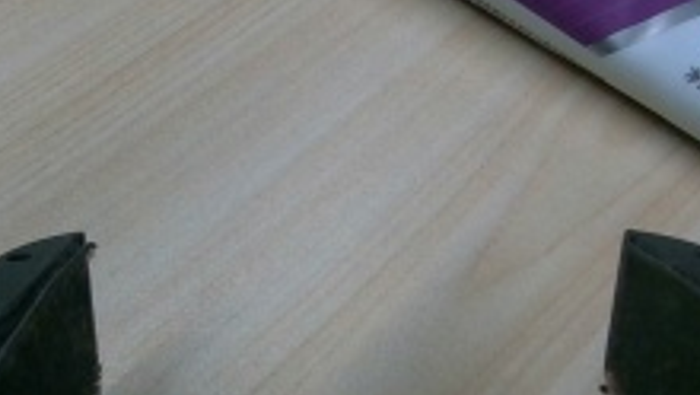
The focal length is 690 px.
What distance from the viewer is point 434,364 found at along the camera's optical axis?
124 millimetres

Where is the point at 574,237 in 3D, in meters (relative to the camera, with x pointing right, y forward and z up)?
(0.045, 0.142, -0.008)

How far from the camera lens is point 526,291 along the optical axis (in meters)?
0.135

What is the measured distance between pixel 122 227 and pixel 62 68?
0.041 meters

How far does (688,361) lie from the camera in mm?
80

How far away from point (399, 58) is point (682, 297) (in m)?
0.094

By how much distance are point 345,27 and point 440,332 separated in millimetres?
75

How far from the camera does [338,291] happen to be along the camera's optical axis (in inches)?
5.07

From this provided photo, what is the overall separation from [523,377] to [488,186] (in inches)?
1.58

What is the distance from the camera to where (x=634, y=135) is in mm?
159

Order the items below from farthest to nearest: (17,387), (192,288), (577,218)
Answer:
(577,218) → (192,288) → (17,387)

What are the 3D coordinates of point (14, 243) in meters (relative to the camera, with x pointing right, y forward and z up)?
(-0.062, 0.124, -0.009)

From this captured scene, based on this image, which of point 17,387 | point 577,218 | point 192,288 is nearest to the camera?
point 17,387

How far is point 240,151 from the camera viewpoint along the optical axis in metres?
0.141

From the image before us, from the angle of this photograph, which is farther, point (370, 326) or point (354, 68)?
point (354, 68)

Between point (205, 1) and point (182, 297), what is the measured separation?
74 mm

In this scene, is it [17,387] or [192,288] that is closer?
[17,387]

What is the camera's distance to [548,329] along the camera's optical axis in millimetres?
131

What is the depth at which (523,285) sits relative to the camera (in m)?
0.135

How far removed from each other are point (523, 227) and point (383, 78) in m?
0.045

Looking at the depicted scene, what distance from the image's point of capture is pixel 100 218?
0.421 feet

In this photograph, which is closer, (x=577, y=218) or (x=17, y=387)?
(x=17, y=387)

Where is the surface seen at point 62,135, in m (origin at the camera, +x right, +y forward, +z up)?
(-0.058, 0.136, 0.013)
